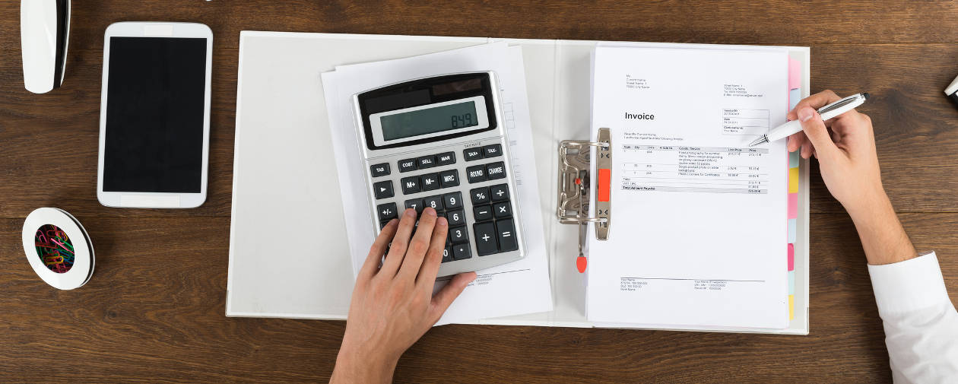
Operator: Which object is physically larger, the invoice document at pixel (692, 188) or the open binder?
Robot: the open binder
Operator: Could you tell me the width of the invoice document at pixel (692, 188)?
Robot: 8.0 in
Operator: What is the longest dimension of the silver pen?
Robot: 5.1 in
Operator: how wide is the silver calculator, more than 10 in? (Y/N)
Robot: N
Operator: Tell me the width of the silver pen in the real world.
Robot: 0.4 in
